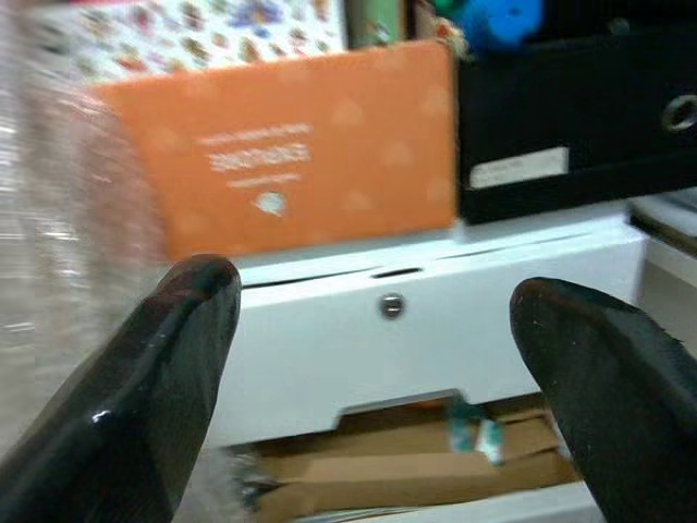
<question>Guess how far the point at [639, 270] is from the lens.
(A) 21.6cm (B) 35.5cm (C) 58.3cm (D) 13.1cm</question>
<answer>B</answer>
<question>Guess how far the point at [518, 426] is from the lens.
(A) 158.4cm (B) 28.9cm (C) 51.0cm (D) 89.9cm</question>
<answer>C</answer>
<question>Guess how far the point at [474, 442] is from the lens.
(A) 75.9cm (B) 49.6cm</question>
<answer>B</answer>
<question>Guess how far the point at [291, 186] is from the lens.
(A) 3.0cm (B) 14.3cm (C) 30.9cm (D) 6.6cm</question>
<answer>C</answer>
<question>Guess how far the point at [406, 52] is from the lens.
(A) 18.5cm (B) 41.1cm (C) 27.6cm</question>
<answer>C</answer>
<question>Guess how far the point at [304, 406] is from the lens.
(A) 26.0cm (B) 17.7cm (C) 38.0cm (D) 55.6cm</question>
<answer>C</answer>
